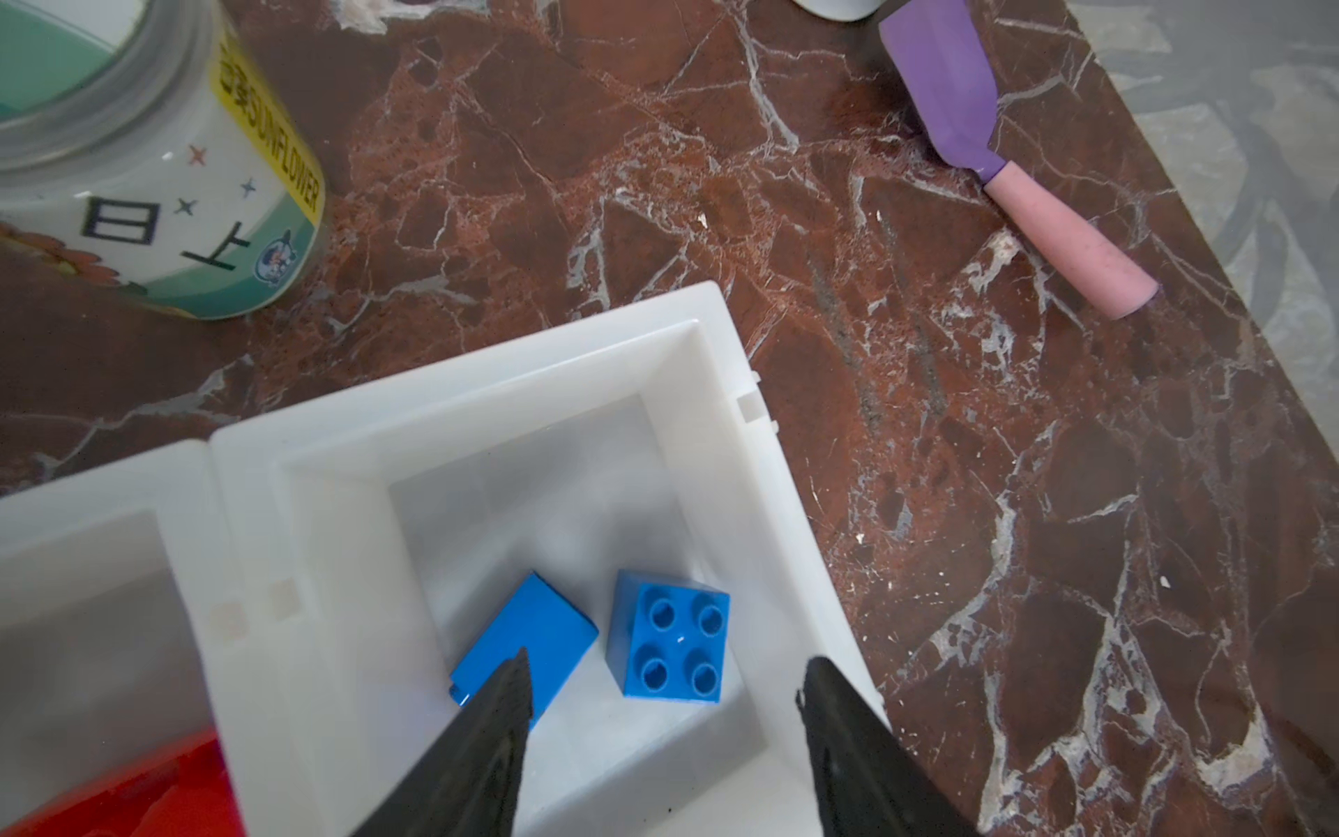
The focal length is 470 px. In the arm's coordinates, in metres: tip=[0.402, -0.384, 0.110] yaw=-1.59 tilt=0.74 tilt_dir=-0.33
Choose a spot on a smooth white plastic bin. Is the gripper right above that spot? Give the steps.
Smooth white plastic bin: at (470, 370)
Where the gripper would land: (610, 621)
Error right in the image ≈ -0.044 m
Error up in the image ≈ 0.062 m
Image right, in the arm's axes = (cos(yaw), sin(yaw)) = (cos(-1.59), sin(-1.59)) = (-0.019, -1.000)
Image up, in the arm's axes = (-sin(yaw), cos(yaw)) = (1.000, -0.019)
Move = error right × image right + error up × image up = -0.044 × (-0.019, -1.000) + 0.062 × (1.000, -0.019) = (0.063, 0.043) m
Goal = tip + move = (0.402, -0.384) + (0.063, 0.043) = (0.465, -0.341) m
Length of the move = √(0.063² + 0.043²) = 0.076 m
Lined up (within 0.02 m)? 0.076 ≥ 0.02, so no
